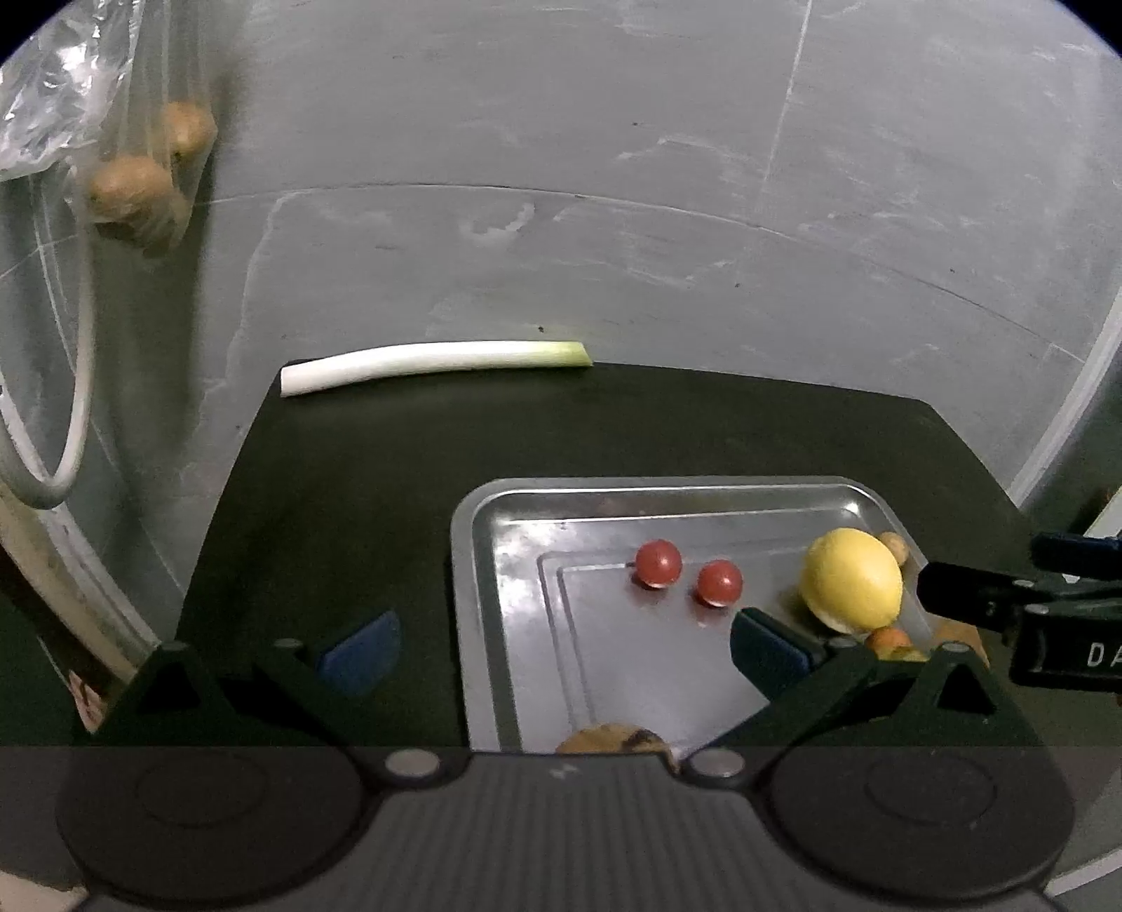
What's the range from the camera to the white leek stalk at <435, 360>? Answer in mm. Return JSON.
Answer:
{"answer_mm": 369}
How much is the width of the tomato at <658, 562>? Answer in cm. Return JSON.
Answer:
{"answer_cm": 2.4}
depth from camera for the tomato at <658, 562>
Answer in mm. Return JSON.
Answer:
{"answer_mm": 254}
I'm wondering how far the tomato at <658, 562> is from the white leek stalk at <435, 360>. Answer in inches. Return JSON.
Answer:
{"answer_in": 8.6}
